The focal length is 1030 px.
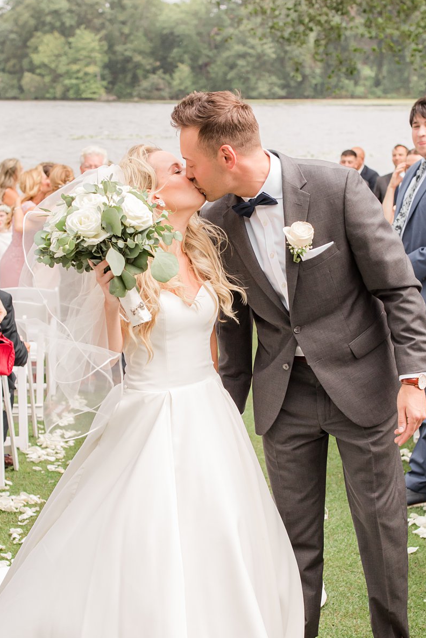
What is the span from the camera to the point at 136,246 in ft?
10.1

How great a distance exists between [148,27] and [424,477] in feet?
34.8

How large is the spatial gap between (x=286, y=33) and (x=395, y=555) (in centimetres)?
1173

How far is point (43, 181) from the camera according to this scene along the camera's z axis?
345 inches

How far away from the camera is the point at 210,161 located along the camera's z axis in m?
3.41

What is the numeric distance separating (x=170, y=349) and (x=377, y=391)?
0.75 metres

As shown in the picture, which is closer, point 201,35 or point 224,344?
point 224,344

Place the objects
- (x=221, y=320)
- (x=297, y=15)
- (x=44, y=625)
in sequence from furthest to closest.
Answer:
1. (x=297, y=15)
2. (x=221, y=320)
3. (x=44, y=625)

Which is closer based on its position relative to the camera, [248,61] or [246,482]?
[246,482]

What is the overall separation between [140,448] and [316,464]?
784 mm

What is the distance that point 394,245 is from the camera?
348 centimetres

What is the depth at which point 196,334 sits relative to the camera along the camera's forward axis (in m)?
3.44

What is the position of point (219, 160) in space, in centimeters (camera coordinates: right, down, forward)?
(2, -53, 341)

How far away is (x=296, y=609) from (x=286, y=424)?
0.65 metres

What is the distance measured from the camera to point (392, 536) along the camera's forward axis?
143 inches

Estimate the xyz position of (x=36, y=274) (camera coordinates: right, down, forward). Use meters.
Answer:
(-0.60, -0.15, 3.46)

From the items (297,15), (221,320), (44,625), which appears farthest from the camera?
(297,15)

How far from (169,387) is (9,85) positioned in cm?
1246

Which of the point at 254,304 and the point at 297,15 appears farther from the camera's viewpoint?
the point at 297,15

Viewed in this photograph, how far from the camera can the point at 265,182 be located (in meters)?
3.50

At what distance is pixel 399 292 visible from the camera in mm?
3470

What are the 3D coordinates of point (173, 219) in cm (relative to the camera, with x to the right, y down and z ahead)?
(-14, -34, 350)

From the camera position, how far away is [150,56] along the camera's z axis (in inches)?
598
